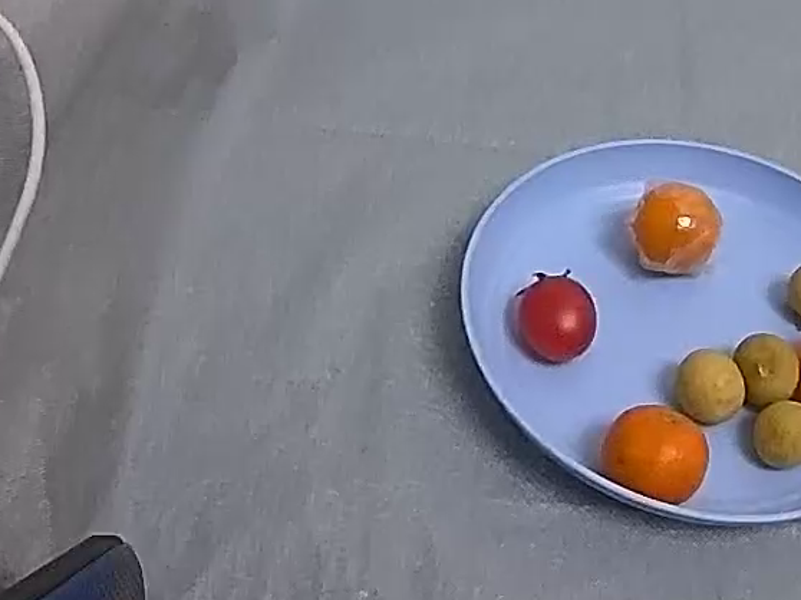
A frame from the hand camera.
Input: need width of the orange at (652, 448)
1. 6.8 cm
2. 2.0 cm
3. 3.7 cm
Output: 3. 3.7 cm
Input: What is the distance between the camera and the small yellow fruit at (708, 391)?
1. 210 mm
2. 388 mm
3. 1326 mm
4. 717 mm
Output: 2. 388 mm
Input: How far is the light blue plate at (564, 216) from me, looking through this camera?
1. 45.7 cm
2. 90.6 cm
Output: 1. 45.7 cm
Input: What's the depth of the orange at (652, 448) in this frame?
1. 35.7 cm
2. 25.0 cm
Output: 1. 35.7 cm
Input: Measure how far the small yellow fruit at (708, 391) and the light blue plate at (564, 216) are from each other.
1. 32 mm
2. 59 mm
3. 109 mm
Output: 3. 109 mm
